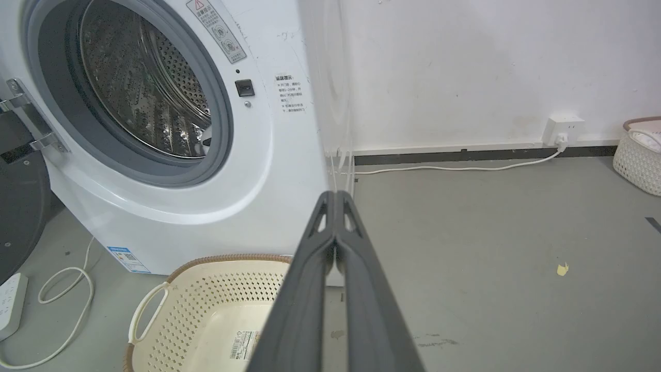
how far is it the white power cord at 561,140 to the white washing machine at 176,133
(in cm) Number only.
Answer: 112.7
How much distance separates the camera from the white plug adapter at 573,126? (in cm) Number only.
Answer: 76.6
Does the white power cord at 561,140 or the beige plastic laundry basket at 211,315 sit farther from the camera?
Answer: white power cord
